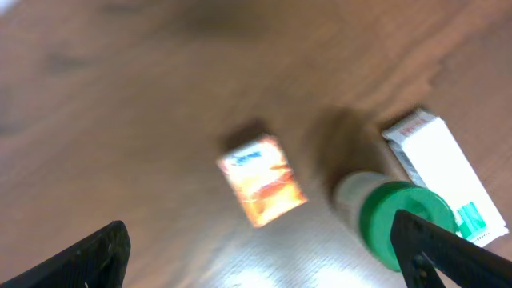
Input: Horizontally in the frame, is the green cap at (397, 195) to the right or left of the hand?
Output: right
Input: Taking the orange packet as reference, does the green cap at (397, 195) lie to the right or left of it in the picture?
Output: right
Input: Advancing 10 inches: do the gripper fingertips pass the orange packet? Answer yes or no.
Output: yes
